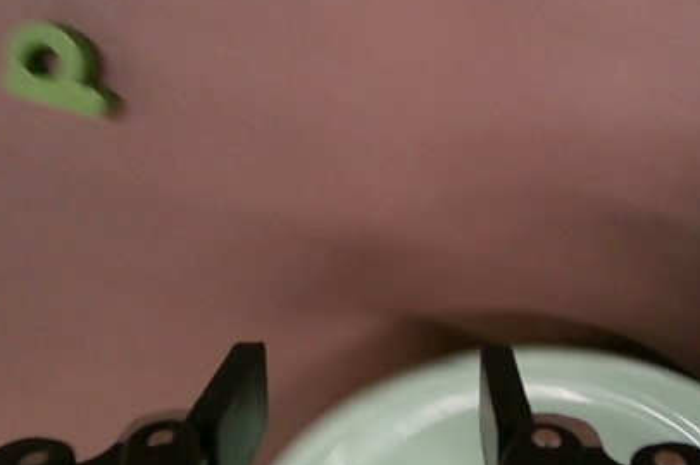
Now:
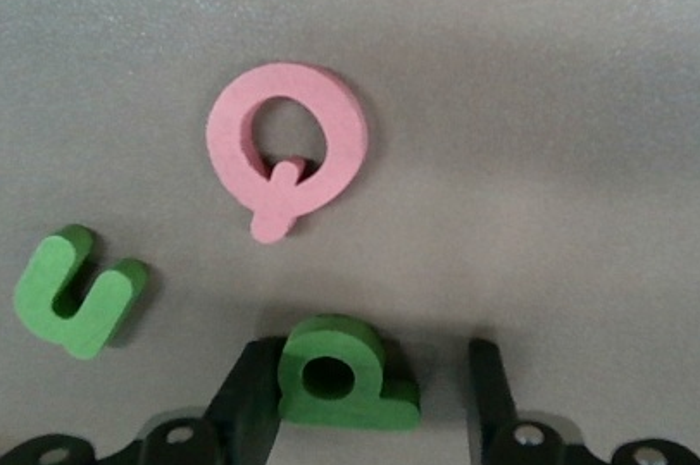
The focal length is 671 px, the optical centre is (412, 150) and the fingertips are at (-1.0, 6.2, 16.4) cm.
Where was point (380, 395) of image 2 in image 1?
[80, 84]
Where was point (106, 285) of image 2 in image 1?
out of view
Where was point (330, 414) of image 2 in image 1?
[42, 92]
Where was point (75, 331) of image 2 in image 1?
out of view
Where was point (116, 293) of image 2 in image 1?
out of view
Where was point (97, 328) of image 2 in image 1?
out of view
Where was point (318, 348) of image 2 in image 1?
[41, 39]
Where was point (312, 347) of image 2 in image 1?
[38, 37]
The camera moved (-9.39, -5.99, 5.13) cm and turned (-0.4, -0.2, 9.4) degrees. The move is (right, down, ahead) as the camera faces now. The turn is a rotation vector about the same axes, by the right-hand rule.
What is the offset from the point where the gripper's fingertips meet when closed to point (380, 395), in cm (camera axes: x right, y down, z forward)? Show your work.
Same point in image 1: (80, 84)
Lens distortion: small
With the camera's turn undone = (80, 84) rotated by (0.4, 0.2, -9.4) degrees = (76, 134)
Disparity in x = 76 - 380 = -304 px
Pixels from centre = 76 - 412 = -336 px
Depth = (focal length · move right - pixels from centre · move ahead) / disparity = (671 · (-9.39) - (-336) · 5.13) / (-304) = (-6300.69 - (-1723.68)) / (-304) = -4577.01 / (-304) = 15.1 cm
Right of the camera = (x - centre x) · depth / focal length = (380 - 412) · 15.1 / 671 = -0.7 cm
Down from the camera = (y - centre y) · depth / focal length = (395 - 150) · 15.1 / 671 = 5.5 cm
Offset = (right, down, depth) - fingertips = (-0.7, 5.5, 15.1) - (-1.0, 6.2, 16.4) = (0.3, -0.7, -1.3) cm
Between the fingers? yes
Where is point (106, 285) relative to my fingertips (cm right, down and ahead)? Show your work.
Same point in image 1: out of view, so can't triangulate
Estimated depth ≈ 14.6 cm
Right of the camera = (x - centre x) · depth / focal length = (106 - 412) · 14.6 / 671 = -6.7 cm
Down from the camera = (y - centre y) · depth / focal length = (285 - 150) · 14.6 / 671 = 2.9 cm
Offset = (right, down, depth) - fingertips = (-6.7, 2.9, 14.6) - (-1.0, 6.2, 16.4) = (-5.7, -3.3, -1.8) cm
Between the fingers? no
